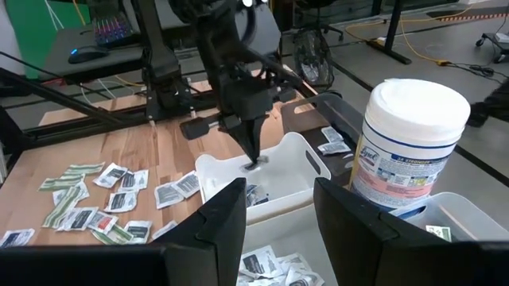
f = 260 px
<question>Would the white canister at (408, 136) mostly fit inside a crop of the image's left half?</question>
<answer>no</answer>
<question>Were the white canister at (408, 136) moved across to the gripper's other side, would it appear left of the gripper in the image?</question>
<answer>yes</answer>
